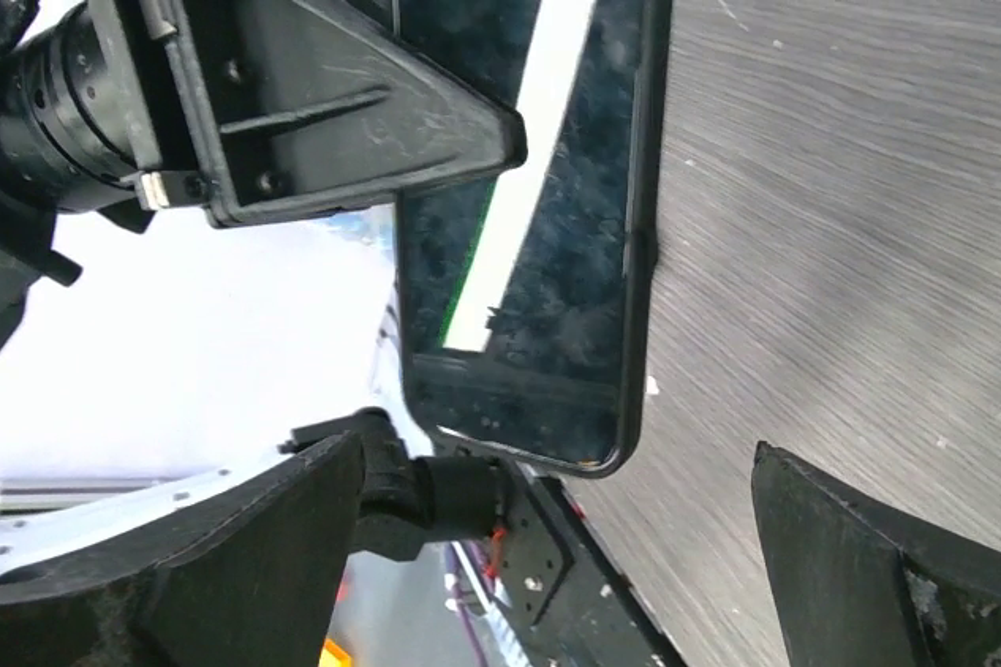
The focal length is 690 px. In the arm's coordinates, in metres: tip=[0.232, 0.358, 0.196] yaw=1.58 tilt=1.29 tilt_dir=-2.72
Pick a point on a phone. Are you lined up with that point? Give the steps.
Phone: pixel (557, 236)
Where the gripper would land if lowered vertically: (959, 482)
Gap right in the picture: about -0.007 m
Gap up in the picture: about 0.056 m
Picture right, in the arm's axes = (cos(yaw), sin(yaw)) = (cos(1.58), sin(1.58)) = (-0.009, 1.000)
Picture up, in the arm's axes = (-sin(yaw), cos(yaw)) = (-1.000, -0.009)
Move = gap right * picture right + gap up * picture up = -0.007 * (-0.009, 1.000) + 0.056 * (-1.000, -0.009) = (-0.056, -0.008) m
Target = tip + move = (0.232, 0.358) + (-0.056, -0.008) = (0.176, 0.350) m
Length of the move = sqrt((-0.056)^2 + (-0.008)^2) = 0.057 m
Lined up (within 0.02 m)? 0.057 >= 0.02, so no
